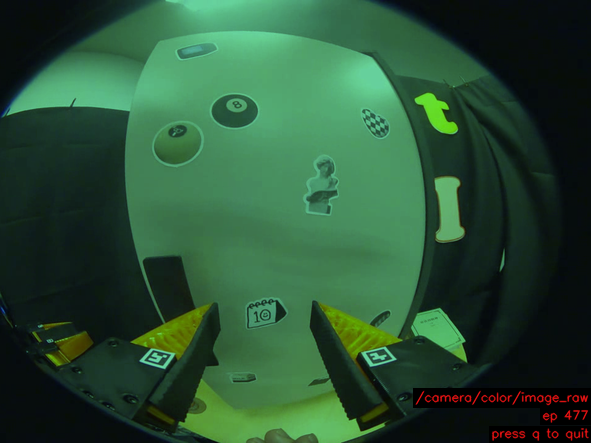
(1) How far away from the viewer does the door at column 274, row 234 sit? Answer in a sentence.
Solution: The photo places the door at column 274, row 234 at a depth of 0.171 metres.
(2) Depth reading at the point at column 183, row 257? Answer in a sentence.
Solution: The estimated depth of the point at column 183, row 257 from the camera is 0.142 metres.
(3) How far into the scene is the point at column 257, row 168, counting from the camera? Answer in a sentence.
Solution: The depth at the point at column 257, row 168 is 0.161 metres.
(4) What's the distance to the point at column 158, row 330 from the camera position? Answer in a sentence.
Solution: From where the picture was taken, the point at column 158, row 330 is about 0.079 metres away.
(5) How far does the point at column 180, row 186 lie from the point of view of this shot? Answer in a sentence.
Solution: The point at column 180, row 186 appears at a camera distance of 0.137 metres.
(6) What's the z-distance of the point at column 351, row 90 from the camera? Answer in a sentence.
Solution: The point at column 351, row 90 lies at roughly 0.200 metres from the camera.
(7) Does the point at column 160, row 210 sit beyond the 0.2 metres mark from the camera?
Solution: No.
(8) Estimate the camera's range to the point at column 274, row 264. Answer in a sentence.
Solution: The distance between the lens and the point at column 274, row 264 is 0.174 metres.
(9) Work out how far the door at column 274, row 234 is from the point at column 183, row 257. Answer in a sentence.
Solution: The door at column 274, row 234 and the point at column 183, row 257 sit about 0.083 metres from each other.
